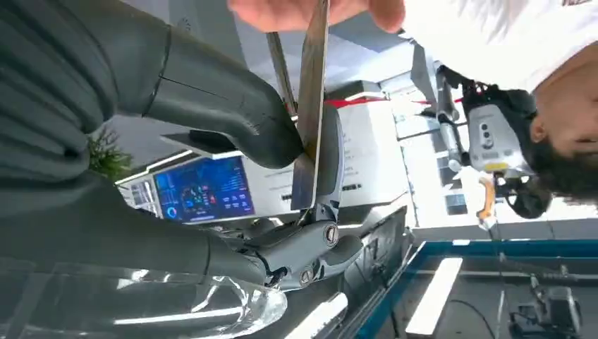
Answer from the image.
(1) How much is the distance from the point at [489, 171] to the point at [448, 111], in m? A rough figure will do. Just the number.
Solution: 0.4
(2) Can you tell how far the point at [520, 207] is from the camera, in m? A rough figure will do. Just the number.
Solution: 1.6
(3) What's the 3D distance the point at [520, 162] to the point at [520, 207], in m? A rough figure will do. Just the number.
Solution: 0.3
(4) Depth-wise, which is further back, the point at [520, 162] or the point at [448, 111]?
Solution: point at [448, 111]
